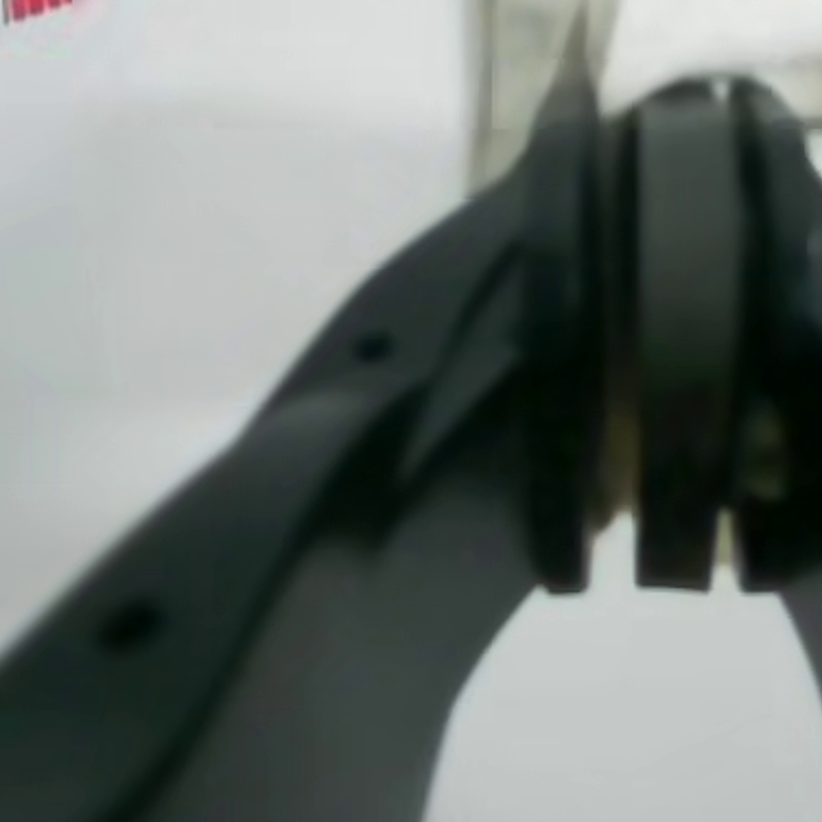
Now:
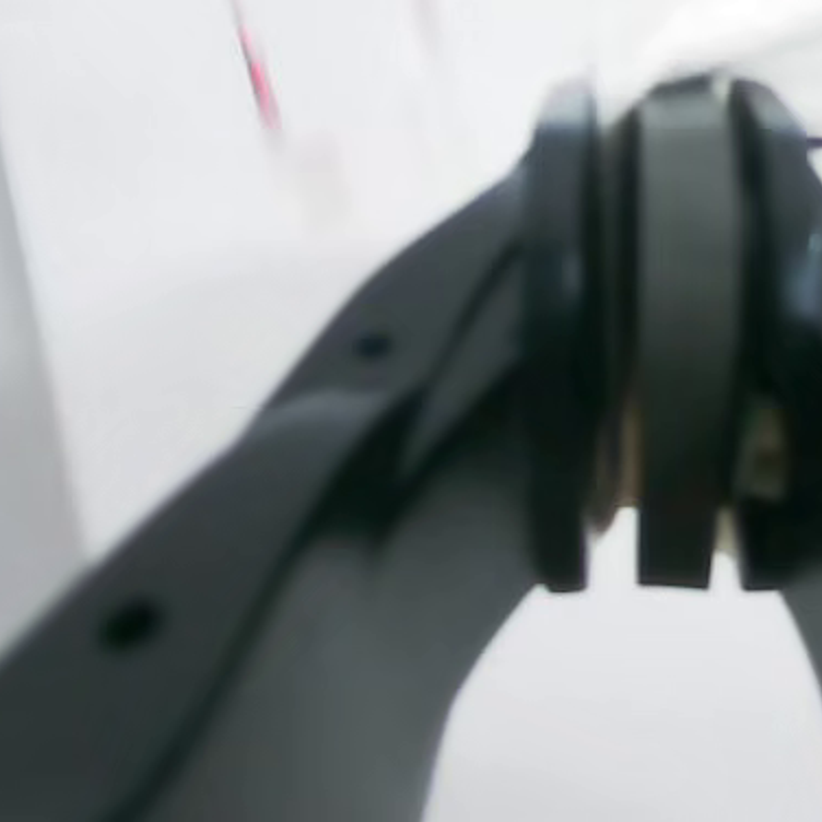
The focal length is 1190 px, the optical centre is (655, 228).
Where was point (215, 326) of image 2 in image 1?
out of view
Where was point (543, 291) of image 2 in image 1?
on the gripper
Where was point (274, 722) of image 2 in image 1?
on the gripper
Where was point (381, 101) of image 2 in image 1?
out of view
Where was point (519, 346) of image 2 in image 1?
on the gripper
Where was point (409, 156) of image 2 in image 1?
out of view
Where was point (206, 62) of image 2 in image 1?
out of view
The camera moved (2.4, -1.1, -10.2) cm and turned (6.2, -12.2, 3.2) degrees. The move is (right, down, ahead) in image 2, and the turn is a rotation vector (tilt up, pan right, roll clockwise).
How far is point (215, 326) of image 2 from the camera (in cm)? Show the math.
Same point in image 1: out of view, so can't triangulate
Depth by eye ≈ 44.5 cm
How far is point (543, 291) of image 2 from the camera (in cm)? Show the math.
Same point in image 1: it moves with the camera, so can't triangulate
Depth by eye ≈ 9.2 cm
